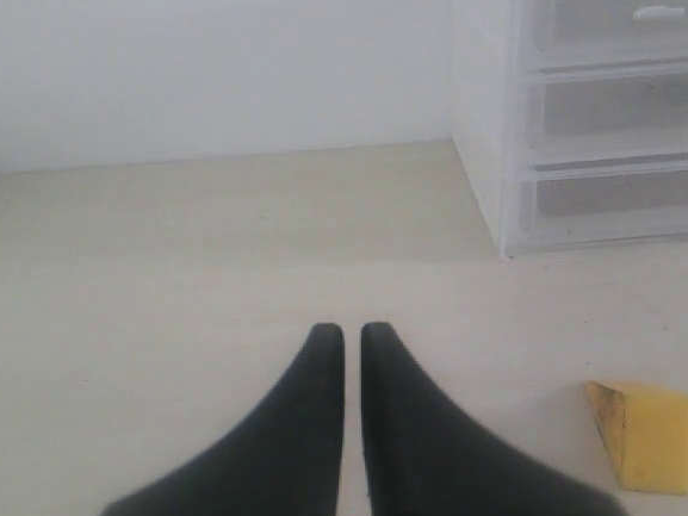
distance from the spot at 196,157 to the yellow sponge at 648,433? Not visible? Then just say None.

52.6 cm.

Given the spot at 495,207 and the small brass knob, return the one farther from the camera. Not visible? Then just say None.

None

